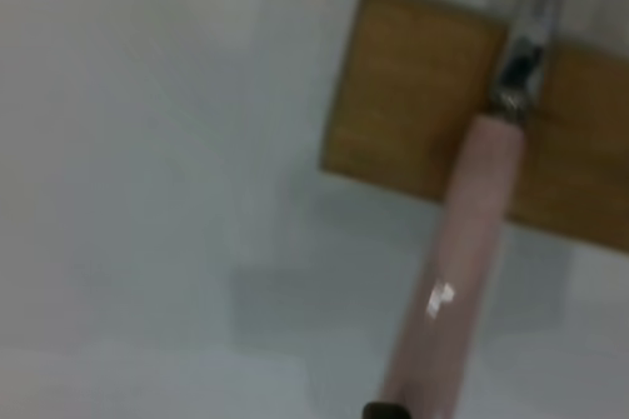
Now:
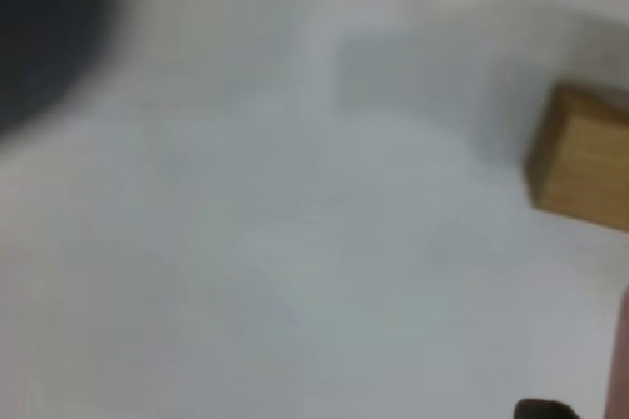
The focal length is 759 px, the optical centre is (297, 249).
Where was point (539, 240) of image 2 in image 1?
[380, 259]
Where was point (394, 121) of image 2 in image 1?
[154, 78]
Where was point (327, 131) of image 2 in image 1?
[55, 96]
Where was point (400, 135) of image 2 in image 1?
[165, 100]
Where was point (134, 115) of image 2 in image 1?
out of view
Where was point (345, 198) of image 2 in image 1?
[96, 202]
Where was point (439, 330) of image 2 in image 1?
[255, 405]
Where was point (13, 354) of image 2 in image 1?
out of view
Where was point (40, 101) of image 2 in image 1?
out of view
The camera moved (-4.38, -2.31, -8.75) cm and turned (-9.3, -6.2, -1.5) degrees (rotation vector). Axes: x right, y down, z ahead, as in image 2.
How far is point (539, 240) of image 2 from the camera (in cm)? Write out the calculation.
Match in image 1: (380, 259)
Lens distortion: small
Corrected for the turn = (380, 259) rotated by (9.3, 6.2, 1.5) degrees = (467, 137)
Disparity in y = 137 − 240 = -103 px
Pixels from centre = 137 − 249 = -112 px
Depth = (focal length × move down − pixels from centre × move ahead) ÷ disparity = (759 × (-2.31) − (-112) × (-8.75)) ÷ (-103) = (-1753.29 − 980) ÷ (-103) = -2733.29 ÷ (-103) = 26.5 cm
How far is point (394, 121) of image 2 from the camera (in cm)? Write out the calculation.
Match in image 1: (154, 78)
Lens distortion: small
Corrected for the turn = (154, 78) rotated by (9.3, 6.2, 1.5) degrees = (239, -57)
Disparity in y = -57 − 121 = -178 px
Pixels from centre = -57 − 249 = -306 px
Depth = (focal length × move down − pixels from centre × move ahead) ÷ disparity = (759 × (-2.31) − (-306) × (-8.75)) ÷ (-178) = (-1753.29 − 2677.5) ÷ (-178) = -4430.79 ÷ (-178) = 24.9 cm
